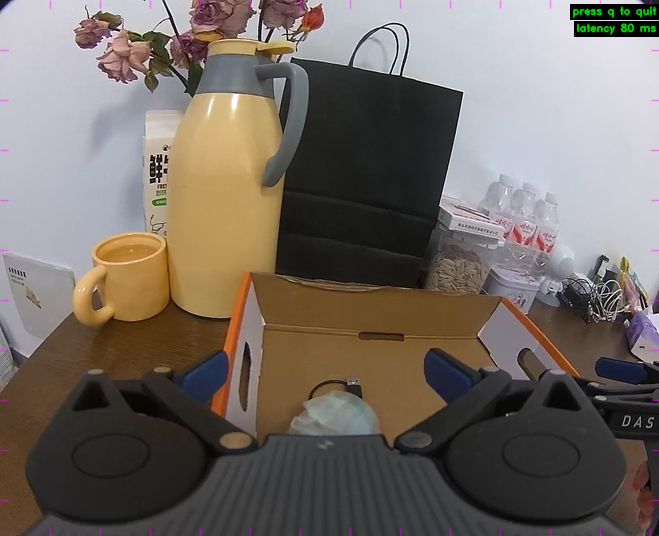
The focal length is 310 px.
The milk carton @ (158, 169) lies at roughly 35.2 centimeters from the camera.
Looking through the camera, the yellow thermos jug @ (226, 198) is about 29.2 centimeters away.
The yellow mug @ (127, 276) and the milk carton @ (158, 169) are 15.9 centimeters apart.
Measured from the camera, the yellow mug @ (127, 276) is 28.4 centimeters away.
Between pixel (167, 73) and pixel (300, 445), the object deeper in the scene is pixel (167, 73).
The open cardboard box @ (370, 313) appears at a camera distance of 35.3 centimeters.
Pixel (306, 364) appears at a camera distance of 30.9 centimeters.
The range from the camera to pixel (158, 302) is 32.8 centimeters.
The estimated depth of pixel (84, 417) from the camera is 5.3 centimeters.
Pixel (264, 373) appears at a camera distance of 28.7 centimeters.
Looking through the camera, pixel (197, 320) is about 33.9 centimeters away.
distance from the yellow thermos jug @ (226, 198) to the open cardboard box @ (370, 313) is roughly 20.4 centimeters
